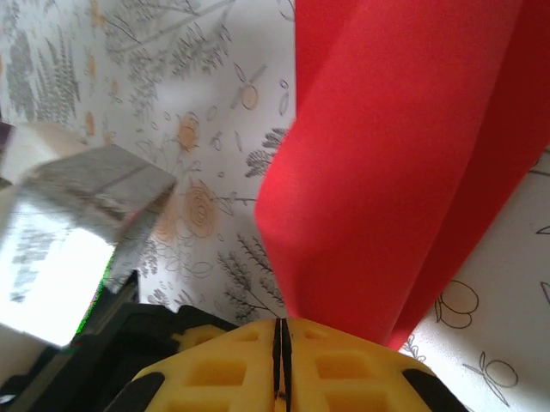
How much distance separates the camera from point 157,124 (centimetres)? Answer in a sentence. Point 157,124 appears at a camera distance of 18.5 centimeters.
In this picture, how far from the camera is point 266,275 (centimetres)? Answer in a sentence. The z-distance from the camera to point 266,275 is 14.0 centimeters.
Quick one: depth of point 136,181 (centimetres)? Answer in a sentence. From where the picture was taken, point 136,181 is about 8.8 centimeters away.
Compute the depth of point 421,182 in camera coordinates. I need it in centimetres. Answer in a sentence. The distance from the camera to point 421,182 comes out to 7.8 centimeters.
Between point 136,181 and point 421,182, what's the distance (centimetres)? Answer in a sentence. As the crow flies, point 136,181 to point 421,182 is 7.1 centimeters.
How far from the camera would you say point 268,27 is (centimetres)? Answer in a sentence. Point 268,27 sits 12.0 centimeters from the camera.
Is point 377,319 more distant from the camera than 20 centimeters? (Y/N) N.
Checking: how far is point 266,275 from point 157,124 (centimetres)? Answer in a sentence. From point 266,275 to point 157,124 it is 10.7 centimeters.
